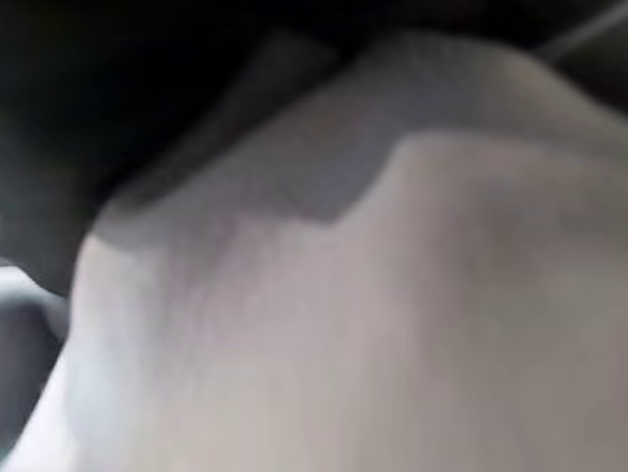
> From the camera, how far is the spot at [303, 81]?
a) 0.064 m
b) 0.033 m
a
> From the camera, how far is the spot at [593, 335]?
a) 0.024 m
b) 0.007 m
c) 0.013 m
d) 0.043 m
d
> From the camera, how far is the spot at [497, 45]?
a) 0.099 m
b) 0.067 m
b
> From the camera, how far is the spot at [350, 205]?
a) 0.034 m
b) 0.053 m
b
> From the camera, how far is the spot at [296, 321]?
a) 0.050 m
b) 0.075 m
a
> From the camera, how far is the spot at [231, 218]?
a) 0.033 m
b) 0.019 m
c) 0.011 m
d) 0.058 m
d
